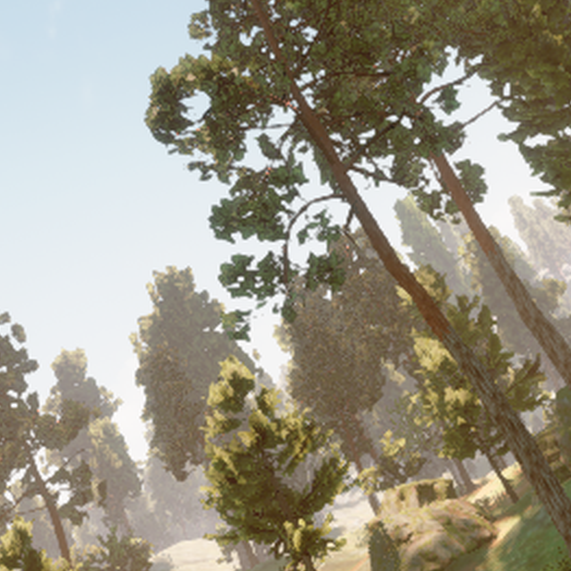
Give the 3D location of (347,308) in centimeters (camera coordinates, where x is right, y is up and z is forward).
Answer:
(718, -202, 8045)

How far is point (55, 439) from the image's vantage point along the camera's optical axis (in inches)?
3090

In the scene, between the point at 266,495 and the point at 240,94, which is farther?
the point at 266,495

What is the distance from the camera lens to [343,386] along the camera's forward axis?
7884cm

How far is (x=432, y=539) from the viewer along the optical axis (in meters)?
42.0

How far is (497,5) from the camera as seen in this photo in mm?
48873

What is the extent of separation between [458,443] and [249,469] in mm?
14228

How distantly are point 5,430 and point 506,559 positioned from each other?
181 ft

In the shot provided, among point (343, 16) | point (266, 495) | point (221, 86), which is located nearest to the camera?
point (221, 86)

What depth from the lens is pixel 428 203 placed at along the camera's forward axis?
58695mm

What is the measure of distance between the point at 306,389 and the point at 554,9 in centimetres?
4437

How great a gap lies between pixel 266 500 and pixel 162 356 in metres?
41.4

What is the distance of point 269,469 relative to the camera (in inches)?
1749

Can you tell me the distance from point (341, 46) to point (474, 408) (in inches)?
1039

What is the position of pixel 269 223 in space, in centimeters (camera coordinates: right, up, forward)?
(-78, 349, 3754)

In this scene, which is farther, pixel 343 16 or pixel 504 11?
pixel 504 11

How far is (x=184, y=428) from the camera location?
83.0m

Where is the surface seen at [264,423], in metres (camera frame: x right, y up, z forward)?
(-0.87, -7.34, 43.07)

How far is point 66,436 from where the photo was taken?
258ft

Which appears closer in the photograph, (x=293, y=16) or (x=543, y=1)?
(x=293, y=16)

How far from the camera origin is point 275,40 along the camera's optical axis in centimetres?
4257

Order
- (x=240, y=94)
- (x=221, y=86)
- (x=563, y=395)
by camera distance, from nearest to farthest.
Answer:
1. (x=221, y=86)
2. (x=240, y=94)
3. (x=563, y=395)

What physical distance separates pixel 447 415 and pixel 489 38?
28.3m
